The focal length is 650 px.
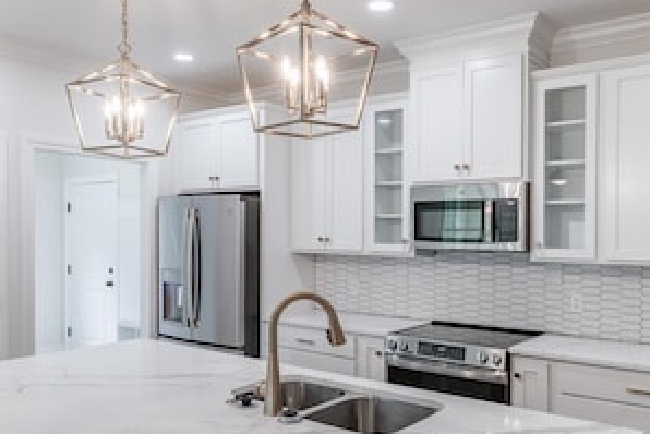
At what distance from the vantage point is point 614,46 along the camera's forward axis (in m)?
3.71

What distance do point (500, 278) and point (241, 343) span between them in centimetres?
178

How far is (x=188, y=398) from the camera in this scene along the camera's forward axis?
7.47 feet

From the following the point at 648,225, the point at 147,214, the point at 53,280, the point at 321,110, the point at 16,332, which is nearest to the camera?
the point at 321,110

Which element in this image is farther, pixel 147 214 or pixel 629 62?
pixel 147 214

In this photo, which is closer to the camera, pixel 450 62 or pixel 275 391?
pixel 275 391

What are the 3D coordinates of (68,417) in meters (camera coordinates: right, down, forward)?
(-0.83, 0.65, 2.02)

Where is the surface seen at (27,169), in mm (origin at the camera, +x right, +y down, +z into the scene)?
(-1944, -302, 4196)

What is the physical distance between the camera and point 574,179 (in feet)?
12.0

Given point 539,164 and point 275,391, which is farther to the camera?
point 539,164

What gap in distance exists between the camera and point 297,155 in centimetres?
474

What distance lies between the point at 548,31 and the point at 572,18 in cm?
16

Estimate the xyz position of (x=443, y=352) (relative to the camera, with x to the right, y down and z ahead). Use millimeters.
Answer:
(657, 759, 3560)

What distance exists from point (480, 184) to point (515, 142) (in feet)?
0.96

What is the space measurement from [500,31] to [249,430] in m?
2.71

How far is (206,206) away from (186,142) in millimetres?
682

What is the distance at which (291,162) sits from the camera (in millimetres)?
4759

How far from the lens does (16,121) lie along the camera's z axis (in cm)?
417

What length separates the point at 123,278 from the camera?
624 centimetres

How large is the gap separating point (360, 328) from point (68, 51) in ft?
8.75

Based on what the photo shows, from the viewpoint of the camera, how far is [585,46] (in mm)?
3794

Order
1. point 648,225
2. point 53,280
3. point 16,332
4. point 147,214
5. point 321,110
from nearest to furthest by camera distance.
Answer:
point 321,110 < point 648,225 < point 16,332 < point 147,214 < point 53,280

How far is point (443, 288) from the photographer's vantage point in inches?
169
